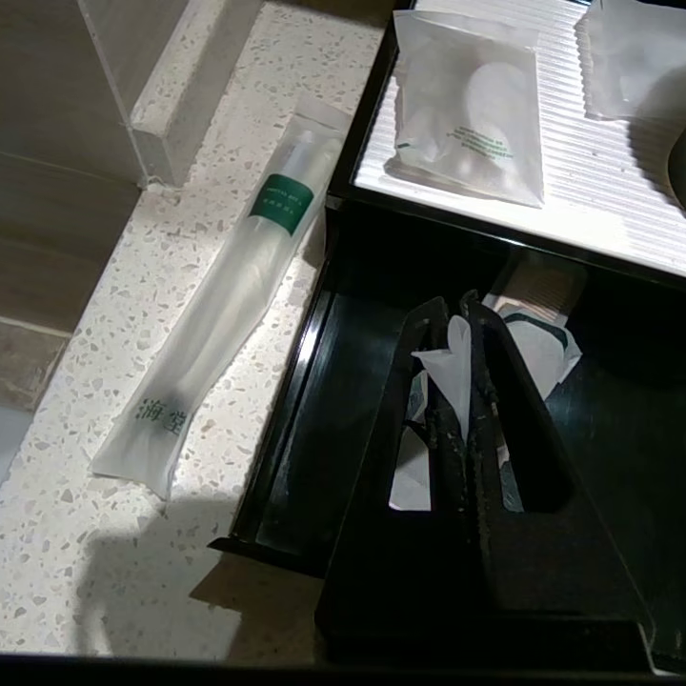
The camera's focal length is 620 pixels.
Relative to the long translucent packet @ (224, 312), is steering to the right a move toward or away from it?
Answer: away from
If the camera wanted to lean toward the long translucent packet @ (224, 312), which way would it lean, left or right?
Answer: left
